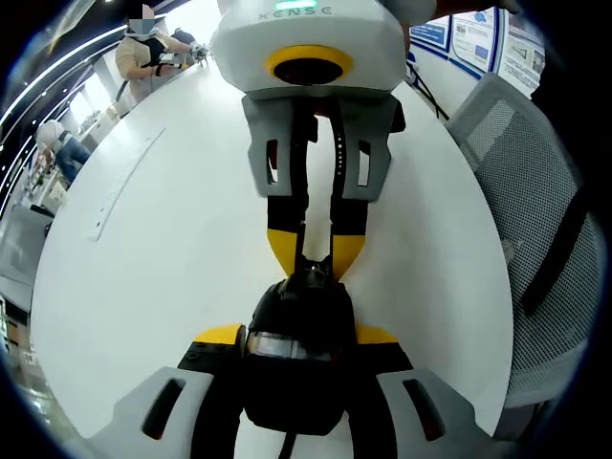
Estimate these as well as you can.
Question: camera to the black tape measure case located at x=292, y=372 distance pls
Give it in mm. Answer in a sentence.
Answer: In this image, the depth of the black tape measure case located at x=292, y=372 is roughly 63 mm.

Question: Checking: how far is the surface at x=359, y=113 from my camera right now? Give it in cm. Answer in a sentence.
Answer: The range from the camera to the surface at x=359, y=113 is 9.2 cm.

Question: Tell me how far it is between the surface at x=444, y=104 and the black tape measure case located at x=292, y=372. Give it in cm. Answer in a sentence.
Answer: Taking depth into account, the surface at x=444, y=104 and the black tape measure case located at x=292, y=372 are 268.8 cm apart.

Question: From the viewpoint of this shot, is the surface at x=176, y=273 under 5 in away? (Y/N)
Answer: N.

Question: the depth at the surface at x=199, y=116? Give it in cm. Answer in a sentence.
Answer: The range from the camera to the surface at x=199, y=116 is 34.8 cm.

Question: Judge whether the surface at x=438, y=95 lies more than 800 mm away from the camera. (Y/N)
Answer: Y.

